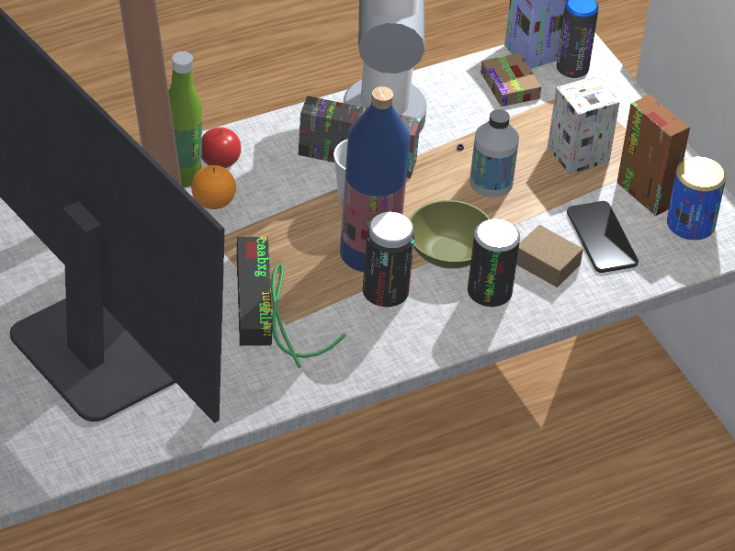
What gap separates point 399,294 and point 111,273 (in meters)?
0.46

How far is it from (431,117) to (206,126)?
995 millimetres

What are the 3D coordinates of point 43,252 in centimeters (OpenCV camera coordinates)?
(-47.4, -3.4, 378.3)

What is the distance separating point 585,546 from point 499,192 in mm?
697

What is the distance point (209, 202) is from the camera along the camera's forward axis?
383.4cm

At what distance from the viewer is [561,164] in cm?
398.1

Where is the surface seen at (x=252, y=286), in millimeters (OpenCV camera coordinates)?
(-165, 16, 3709)

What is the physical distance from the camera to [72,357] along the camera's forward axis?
142.74 inches

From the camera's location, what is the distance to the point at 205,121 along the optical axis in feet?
16.27

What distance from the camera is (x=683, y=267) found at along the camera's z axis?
3.84m

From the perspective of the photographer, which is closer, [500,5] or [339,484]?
[339,484]

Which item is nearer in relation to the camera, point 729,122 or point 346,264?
point 346,264

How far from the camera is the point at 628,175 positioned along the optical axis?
392.8 cm

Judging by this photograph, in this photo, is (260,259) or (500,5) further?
(500,5)

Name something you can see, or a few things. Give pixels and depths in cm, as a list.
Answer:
- box [511,79]: 407.8 cm
- phone [602,236]: 386.5 cm

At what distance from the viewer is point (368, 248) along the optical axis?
144.85 inches

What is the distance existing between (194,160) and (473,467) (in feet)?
2.76

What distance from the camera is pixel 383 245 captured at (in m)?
3.65
